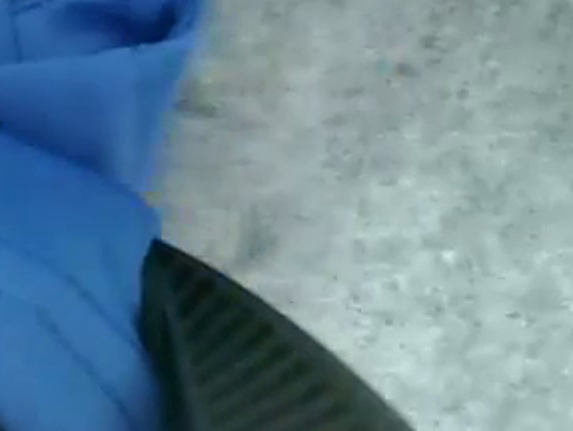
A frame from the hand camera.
### Of the two, the spot at <536, 110> and the spot at <152, 262>, which one is farther back?
A) the spot at <152, 262>
B) the spot at <536, 110>
B) the spot at <536, 110>

### How far back from the lens is the spot at <248, 198>?
A) 0.582 m
B) 0.171 m
C) 0.315 m
D) 1.073 m
B) 0.171 m

### Is it the spot at <344, 408> or the spot at <374, 182> that's farther from the camera?
A) the spot at <374, 182>
B) the spot at <344, 408>
A) the spot at <374, 182>

### How much is the distance from the spot at <344, 408> to the spot at <452, 110>?
A) 0.040 m
B) 0.117 m
C) 0.057 m
D) 0.082 m
D) 0.082 m

